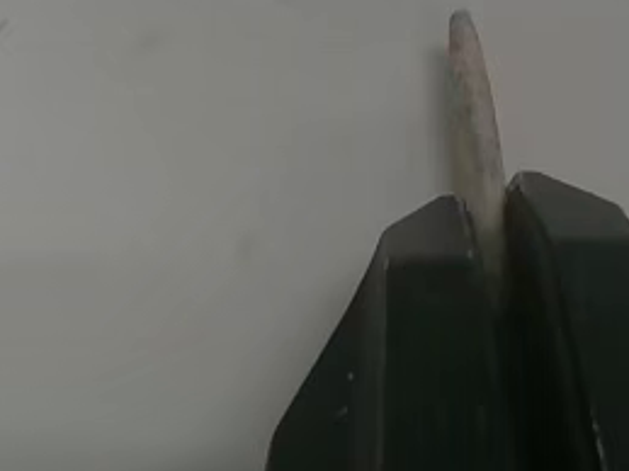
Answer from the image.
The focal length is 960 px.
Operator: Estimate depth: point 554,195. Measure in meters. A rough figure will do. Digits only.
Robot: 0.09
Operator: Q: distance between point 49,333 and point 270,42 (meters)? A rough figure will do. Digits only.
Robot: 0.04
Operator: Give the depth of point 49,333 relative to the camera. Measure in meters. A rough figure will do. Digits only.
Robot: 0.11
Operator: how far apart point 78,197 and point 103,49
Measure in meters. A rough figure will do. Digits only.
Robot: 0.02
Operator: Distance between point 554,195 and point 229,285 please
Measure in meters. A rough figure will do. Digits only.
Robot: 0.04
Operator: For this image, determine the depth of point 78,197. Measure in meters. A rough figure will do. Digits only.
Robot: 0.11
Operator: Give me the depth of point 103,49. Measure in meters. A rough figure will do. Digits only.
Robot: 0.12
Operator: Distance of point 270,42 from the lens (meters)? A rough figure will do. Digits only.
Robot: 0.12
